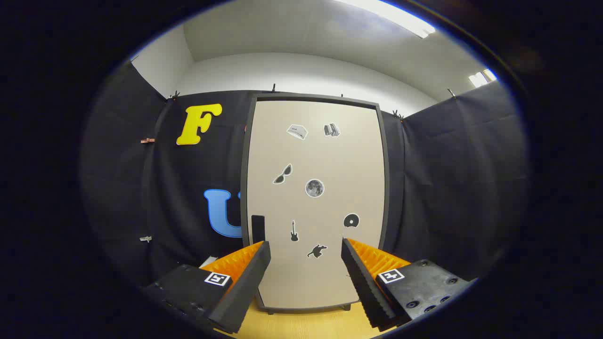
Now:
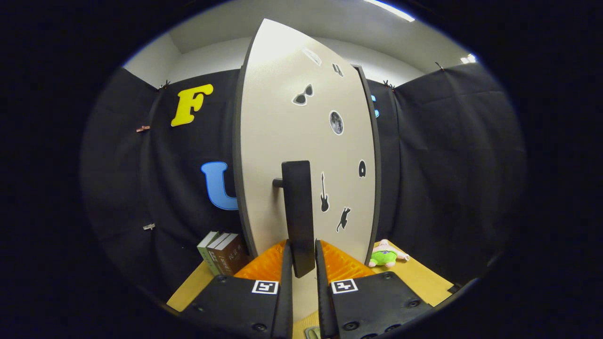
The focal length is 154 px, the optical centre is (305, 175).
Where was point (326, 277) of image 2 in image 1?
on the gripper
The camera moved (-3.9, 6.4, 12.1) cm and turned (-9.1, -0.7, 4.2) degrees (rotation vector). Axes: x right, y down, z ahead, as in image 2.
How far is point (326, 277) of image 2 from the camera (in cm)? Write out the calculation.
Same point in image 1: it moves with the camera, so can't triangulate
Depth by eye: about 7.2 cm
